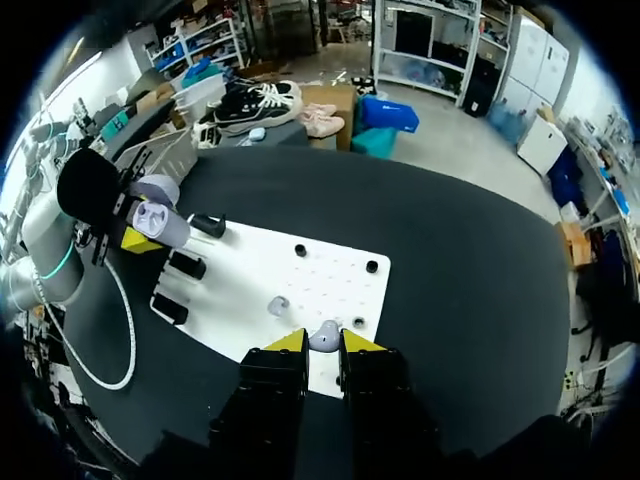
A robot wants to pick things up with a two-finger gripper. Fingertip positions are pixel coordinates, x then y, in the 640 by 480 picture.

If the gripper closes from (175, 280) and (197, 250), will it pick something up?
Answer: Yes

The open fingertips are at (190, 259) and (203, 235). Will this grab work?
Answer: No

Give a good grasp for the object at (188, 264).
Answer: [[185, 283], [198, 253]]

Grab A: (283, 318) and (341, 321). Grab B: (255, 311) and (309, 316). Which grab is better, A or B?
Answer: B

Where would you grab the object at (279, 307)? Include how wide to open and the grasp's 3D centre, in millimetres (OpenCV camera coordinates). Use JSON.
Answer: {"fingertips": [[266, 308], [298, 311]], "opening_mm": 35, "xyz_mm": [-43, 60, 204]}

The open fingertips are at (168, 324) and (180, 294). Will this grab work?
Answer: Yes

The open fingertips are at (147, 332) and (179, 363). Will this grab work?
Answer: No

